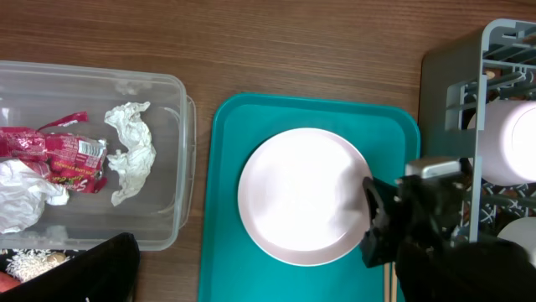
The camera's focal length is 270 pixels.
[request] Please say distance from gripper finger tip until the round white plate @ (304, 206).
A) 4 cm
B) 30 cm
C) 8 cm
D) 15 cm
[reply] B
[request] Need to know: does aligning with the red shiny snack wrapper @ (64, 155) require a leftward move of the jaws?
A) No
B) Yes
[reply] B
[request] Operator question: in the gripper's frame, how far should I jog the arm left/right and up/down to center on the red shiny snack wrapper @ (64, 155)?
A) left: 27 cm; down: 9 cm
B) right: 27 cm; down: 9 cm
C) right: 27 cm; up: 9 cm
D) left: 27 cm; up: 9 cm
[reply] A
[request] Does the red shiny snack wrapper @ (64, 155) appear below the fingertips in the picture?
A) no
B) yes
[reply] A
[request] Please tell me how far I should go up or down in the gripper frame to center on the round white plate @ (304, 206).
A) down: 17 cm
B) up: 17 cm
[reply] A
